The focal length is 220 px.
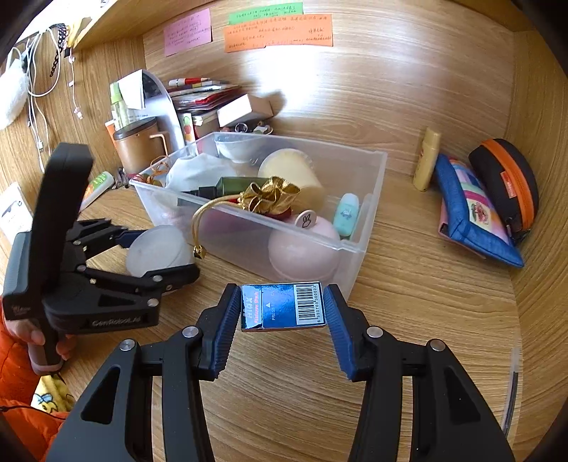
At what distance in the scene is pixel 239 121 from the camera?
340 mm

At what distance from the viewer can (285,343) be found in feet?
0.502

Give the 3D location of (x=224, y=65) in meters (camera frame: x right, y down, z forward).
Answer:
(-0.112, -0.340, 0.332)

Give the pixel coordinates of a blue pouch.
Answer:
[472,220]

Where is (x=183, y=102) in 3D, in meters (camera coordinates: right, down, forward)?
(-0.164, -0.226, 0.294)

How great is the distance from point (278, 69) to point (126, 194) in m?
0.362

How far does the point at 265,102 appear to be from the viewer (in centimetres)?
34.6

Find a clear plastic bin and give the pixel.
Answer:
(369,185)

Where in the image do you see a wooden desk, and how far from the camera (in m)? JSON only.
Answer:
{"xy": [408, 320], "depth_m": 0.157}

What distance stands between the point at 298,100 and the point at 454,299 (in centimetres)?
38.0

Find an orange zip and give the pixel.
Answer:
(503, 181)

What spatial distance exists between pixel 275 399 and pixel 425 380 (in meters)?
0.107

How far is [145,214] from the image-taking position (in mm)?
285

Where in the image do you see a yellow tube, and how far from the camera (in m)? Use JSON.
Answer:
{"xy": [427, 160], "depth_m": 0.263}

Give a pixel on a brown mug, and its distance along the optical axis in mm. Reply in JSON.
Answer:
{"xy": [136, 147], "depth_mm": 297}

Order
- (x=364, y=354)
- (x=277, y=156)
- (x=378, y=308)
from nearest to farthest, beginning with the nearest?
(x=364, y=354) → (x=378, y=308) → (x=277, y=156)

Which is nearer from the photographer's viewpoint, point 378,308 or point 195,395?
point 195,395

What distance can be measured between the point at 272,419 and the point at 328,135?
0.403 m

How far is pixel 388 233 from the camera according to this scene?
235 mm

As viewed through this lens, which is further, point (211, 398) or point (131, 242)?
point (131, 242)

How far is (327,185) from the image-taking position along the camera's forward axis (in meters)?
0.278

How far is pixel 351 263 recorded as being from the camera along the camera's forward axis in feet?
0.405

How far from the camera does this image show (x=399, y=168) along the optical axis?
0.339m
